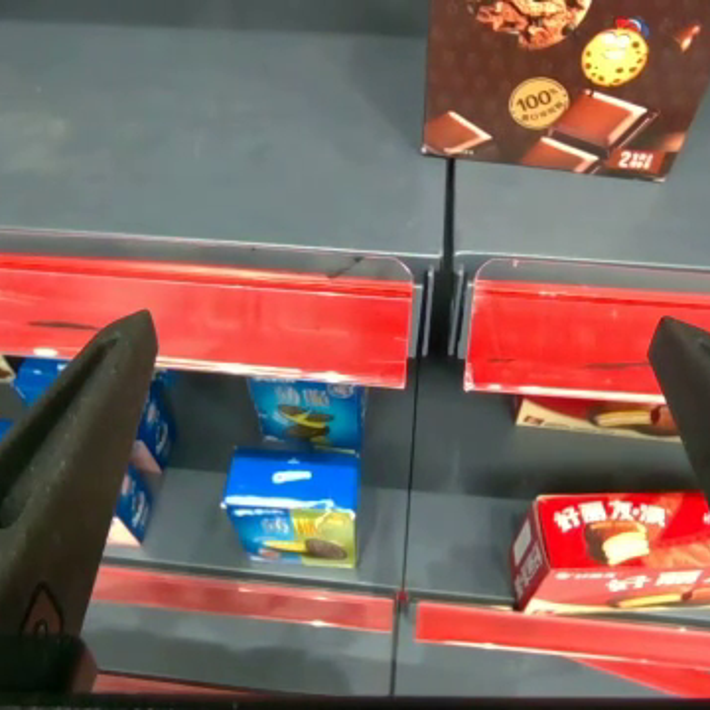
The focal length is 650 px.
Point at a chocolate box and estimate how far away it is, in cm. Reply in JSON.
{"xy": [568, 79], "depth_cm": 21.3}
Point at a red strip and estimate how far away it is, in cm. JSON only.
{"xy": [314, 326], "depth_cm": 23.1}
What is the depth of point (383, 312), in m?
0.23
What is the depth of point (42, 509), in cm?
7.9
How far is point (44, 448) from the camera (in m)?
0.09
